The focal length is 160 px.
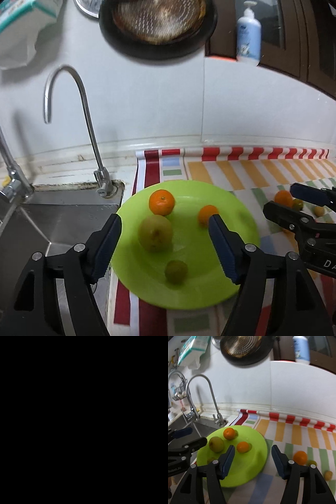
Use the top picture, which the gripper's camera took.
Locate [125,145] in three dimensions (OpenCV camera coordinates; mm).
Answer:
(-103, -56, 371)

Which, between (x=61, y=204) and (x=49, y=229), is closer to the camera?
(x=49, y=229)

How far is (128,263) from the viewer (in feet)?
0.56

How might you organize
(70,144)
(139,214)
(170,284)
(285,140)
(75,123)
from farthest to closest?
(285,140) → (70,144) → (75,123) → (139,214) → (170,284)

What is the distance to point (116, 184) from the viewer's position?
1.124 feet

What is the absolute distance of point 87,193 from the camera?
1.071 feet

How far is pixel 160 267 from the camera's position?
6.96 inches

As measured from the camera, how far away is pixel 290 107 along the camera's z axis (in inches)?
12.99

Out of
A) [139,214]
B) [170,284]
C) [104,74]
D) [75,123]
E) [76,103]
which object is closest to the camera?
[170,284]

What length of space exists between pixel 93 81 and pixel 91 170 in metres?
0.22

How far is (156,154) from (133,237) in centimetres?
20.2

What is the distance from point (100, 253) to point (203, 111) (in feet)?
1.12

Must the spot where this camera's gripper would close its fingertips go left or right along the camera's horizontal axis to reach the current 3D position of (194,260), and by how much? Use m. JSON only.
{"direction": "right", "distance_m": 0.039}

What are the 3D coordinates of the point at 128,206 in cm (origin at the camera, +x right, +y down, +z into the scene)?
(-6.6, 6.2, 25.0)

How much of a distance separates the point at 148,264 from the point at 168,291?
0.05m

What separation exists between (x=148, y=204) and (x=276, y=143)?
402 mm

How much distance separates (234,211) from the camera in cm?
23.9

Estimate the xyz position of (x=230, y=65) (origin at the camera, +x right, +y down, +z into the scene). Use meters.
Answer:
(0.138, -0.227, 0.276)

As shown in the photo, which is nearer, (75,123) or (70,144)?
(75,123)

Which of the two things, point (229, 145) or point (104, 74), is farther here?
point (229, 145)

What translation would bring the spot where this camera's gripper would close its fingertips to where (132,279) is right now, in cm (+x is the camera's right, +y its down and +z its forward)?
(-3.9, 9.2, 2.3)

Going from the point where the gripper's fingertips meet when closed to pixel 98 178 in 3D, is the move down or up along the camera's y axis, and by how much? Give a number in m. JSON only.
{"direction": "up", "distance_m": 0.023}

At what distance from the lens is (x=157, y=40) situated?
0.21m

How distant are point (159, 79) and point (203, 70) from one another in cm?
9.7

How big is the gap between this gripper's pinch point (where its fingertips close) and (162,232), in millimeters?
64

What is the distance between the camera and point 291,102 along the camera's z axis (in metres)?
0.32

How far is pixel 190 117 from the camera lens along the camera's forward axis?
0.35 meters
